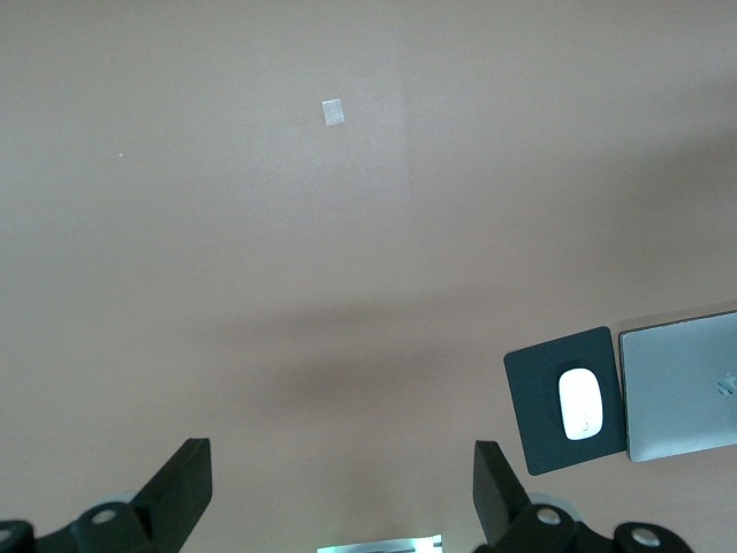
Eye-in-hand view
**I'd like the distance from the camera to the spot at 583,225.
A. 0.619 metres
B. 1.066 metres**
A. 0.619 metres

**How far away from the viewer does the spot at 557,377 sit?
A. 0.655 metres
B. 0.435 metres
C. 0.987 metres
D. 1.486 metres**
A. 0.655 metres

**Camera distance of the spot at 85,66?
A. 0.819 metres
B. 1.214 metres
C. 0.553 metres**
C. 0.553 metres

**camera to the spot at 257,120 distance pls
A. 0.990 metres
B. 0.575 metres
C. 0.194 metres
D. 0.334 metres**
B. 0.575 metres

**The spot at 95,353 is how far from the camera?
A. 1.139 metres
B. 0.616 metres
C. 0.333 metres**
B. 0.616 metres

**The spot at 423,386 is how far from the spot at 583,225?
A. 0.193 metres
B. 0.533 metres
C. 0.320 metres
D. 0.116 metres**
C. 0.320 metres

